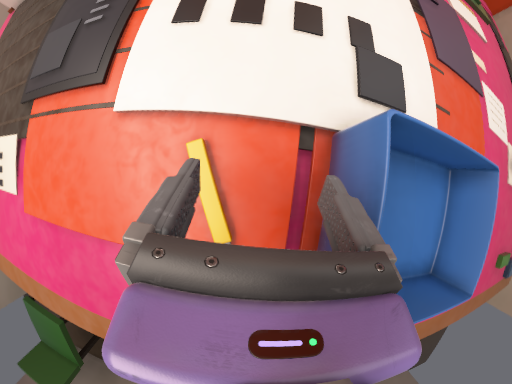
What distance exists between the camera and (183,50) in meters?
0.217

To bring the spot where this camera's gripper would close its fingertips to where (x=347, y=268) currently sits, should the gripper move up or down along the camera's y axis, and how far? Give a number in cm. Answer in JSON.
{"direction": "down", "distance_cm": 3.4}

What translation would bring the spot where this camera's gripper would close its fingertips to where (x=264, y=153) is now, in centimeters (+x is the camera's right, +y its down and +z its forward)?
(0.5, -4.0, 9.5)

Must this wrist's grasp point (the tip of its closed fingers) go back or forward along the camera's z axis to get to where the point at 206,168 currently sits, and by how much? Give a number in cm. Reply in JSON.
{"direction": "forward", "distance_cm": 7.9}

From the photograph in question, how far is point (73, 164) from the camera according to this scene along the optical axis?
9.14 inches

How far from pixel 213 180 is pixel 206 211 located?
3.8 centimetres

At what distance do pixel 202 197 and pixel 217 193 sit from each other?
19 mm

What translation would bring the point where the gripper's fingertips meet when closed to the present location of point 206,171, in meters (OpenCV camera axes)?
(-0.063, -0.017, 0.079)

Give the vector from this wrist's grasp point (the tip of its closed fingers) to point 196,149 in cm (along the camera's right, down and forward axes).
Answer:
(-7.5, -4.3, 7.6)

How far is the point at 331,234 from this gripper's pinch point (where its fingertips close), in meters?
0.063

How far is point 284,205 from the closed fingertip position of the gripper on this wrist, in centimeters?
10.9

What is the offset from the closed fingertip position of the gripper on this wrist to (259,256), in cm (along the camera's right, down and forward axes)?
(-0.4, 2.8, -8.9)

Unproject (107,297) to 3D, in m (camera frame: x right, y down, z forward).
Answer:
(-0.270, 0.192, 0.266)

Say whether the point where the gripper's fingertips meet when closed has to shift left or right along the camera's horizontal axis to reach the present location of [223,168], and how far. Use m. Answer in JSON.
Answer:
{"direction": "left", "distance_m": 0.045}

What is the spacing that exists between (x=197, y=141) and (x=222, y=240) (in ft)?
0.402

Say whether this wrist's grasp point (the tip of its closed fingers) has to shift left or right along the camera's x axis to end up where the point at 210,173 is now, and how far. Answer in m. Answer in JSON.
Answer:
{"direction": "left", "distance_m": 0.058}

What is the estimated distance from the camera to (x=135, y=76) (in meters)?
0.216

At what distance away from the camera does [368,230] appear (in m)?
0.096

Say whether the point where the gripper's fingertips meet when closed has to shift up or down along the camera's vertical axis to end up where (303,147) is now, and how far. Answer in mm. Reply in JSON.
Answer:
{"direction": "up", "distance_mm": 50}

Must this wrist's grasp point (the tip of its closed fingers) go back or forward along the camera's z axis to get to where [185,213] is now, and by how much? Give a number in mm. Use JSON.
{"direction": "back", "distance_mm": 37}
